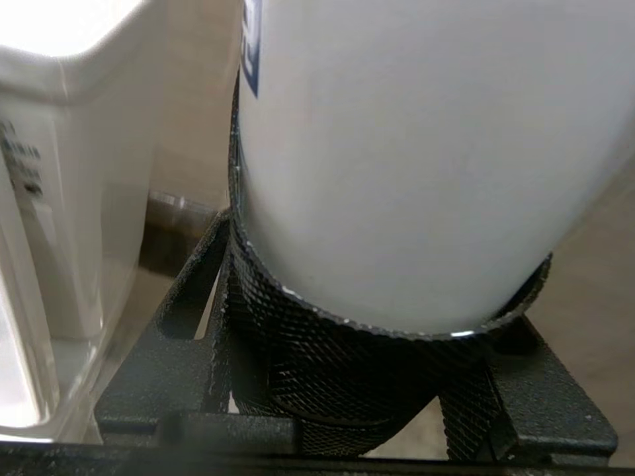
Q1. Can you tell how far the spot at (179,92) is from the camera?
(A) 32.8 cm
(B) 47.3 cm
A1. B

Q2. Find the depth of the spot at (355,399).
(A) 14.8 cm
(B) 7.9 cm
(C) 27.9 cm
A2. B

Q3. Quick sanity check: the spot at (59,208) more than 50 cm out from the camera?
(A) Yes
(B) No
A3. B

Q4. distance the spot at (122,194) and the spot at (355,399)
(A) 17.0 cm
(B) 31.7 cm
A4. B

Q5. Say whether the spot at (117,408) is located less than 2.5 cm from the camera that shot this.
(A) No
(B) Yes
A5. A

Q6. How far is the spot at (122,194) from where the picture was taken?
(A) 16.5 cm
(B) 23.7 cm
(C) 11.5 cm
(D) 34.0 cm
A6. D

